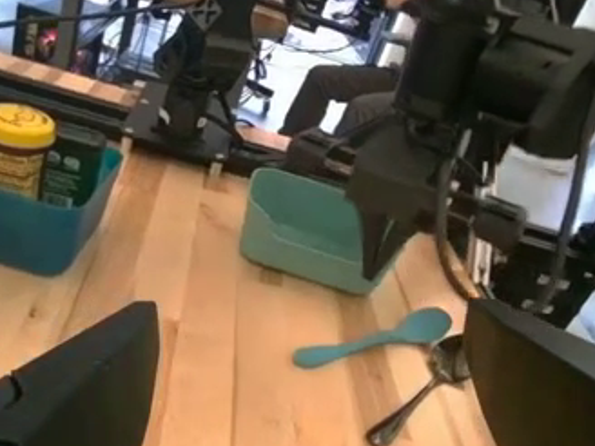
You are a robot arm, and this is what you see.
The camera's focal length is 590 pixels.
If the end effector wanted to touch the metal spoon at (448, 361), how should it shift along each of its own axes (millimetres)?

In the gripper's own frame, the offset from the fingertips to the metal spoon at (448, 361) is 143 millimetres to the right, 226 millimetres down and 336 millimetres forward.

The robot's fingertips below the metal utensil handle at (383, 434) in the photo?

Nope.

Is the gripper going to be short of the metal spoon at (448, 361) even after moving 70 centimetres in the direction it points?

Nope

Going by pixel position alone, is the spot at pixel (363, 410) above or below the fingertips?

In the photo, the spot at pixel (363, 410) is below the fingertips.

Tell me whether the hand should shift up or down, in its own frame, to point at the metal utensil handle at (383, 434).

In the end effector's frame, pointing straight at the metal utensil handle at (383, 434) requires the gripper to move down.

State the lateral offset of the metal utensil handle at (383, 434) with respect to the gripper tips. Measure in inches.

For the metal utensil handle at (383, 434): 2.7 inches to the right.

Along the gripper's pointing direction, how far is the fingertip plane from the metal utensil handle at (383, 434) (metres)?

That'd be 0.242 metres.

